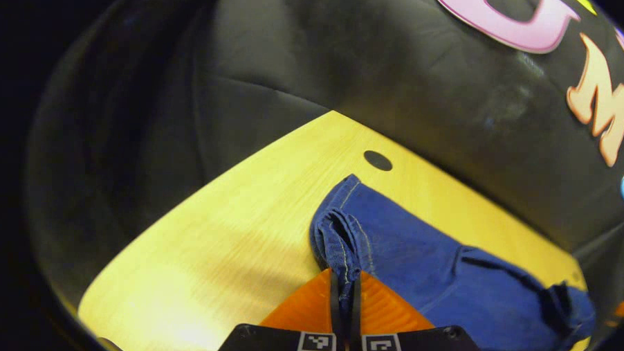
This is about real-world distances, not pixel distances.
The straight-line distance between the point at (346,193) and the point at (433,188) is 20.2 cm.
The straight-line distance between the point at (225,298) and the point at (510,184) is 56.5 cm.
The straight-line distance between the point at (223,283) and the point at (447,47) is 49.3 cm.
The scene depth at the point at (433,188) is 34.4 cm.
